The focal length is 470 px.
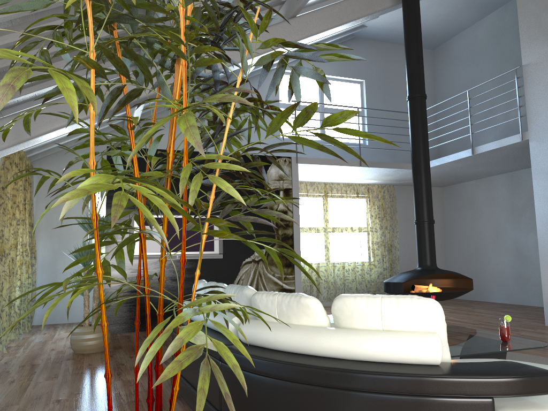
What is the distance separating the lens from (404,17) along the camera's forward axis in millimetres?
6308

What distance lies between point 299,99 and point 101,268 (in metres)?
0.76

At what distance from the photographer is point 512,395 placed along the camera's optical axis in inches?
67.5

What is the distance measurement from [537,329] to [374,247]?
32.3 feet

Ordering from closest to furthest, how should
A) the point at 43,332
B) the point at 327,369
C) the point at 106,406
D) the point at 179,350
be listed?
the point at 179,350
the point at 327,369
the point at 106,406
the point at 43,332

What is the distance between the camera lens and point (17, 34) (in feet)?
13.0

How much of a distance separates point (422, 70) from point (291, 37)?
1748 mm

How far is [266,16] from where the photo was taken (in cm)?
109

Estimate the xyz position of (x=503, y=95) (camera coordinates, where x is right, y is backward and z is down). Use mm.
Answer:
(4487, -9265, -2147)

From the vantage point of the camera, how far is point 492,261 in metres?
9.45

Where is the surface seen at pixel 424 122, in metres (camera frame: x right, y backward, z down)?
(1.92, -6.06, -1.06)

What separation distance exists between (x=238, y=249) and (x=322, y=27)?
11.1 feet

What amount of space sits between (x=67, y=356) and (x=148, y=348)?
4202mm

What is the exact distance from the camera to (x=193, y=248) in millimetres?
6945

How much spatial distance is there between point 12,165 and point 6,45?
12749mm

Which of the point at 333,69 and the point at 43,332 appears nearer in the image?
the point at 43,332

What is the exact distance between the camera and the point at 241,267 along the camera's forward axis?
722 centimetres

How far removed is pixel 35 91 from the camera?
5.16 metres

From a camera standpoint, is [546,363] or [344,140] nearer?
[546,363]

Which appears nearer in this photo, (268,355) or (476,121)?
(268,355)

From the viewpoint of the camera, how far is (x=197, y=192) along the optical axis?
113cm

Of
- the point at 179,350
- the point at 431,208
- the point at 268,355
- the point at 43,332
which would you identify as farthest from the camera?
the point at 43,332

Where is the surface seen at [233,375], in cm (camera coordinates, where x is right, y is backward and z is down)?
(-20, -231, 83)
